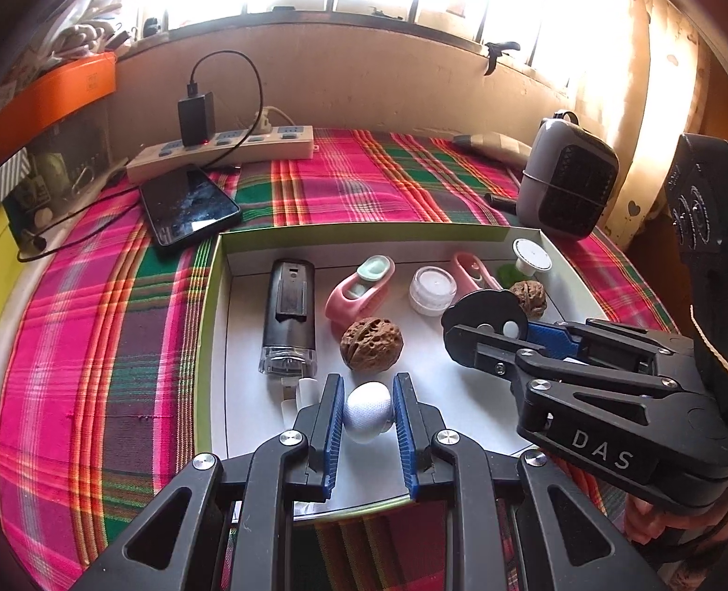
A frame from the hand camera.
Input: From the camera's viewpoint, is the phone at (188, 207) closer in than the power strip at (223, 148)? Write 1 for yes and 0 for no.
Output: 1
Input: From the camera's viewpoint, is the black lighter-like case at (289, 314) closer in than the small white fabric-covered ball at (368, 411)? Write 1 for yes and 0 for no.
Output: 0
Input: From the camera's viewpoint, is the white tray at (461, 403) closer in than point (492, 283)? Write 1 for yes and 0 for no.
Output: 1
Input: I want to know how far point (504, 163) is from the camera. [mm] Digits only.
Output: 417
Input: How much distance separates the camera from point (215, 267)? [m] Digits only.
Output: 0.135
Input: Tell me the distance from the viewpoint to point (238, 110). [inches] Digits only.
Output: 14.7
